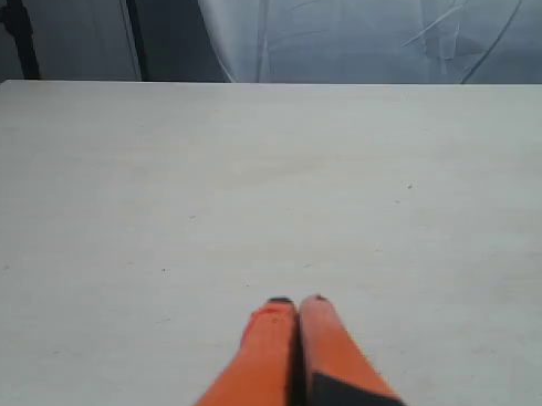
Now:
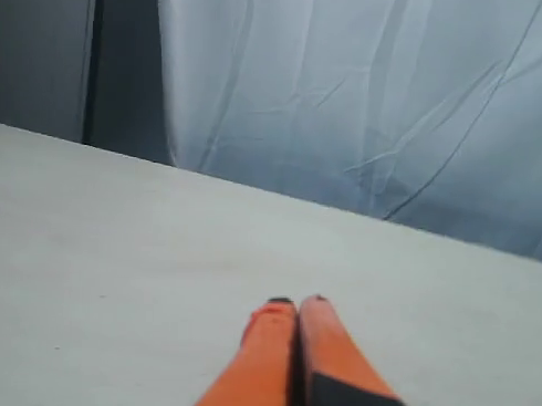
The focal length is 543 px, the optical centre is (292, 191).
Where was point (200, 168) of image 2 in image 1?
[257, 77]
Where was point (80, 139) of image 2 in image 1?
[139, 81]
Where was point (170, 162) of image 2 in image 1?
[225, 78]
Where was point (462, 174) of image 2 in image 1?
[540, 12]
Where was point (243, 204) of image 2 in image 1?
[306, 103]
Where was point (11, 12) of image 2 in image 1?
out of view
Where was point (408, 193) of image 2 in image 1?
[482, 49]
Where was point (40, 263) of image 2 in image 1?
[125, 201]
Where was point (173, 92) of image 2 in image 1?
[209, 5]
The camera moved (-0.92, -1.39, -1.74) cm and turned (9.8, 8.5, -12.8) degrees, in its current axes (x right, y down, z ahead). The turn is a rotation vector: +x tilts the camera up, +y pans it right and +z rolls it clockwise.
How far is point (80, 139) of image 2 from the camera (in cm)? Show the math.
Match in image 1: (139, 81)
Lens distortion: small
Without the rotation = (139, 81) rotated by (-9.8, -8.5, 12.8) degrees = (73, 131)
Parallax in y = 131 - 139 = -8 px, too small to triangulate
Depth: about 105.6 cm
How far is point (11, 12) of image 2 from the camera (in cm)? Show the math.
Match in image 1: out of view, so can't triangulate
Depth: about 95.8 cm
